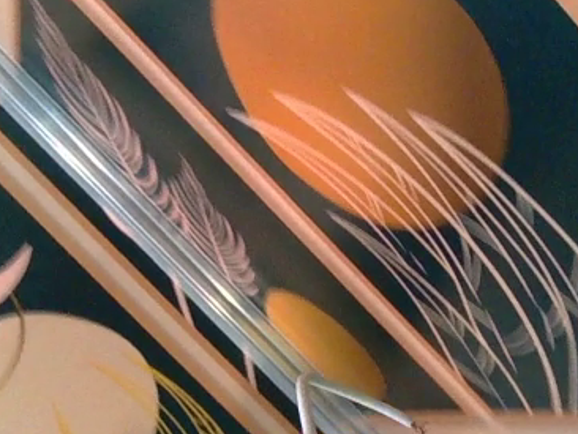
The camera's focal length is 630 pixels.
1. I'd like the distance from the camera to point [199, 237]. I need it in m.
0.75
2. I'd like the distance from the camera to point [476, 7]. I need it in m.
0.31
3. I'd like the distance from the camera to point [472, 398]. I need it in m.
0.57
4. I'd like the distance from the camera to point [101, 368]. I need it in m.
0.74
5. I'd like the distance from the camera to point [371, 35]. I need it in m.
0.37
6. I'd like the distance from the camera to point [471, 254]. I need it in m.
0.44
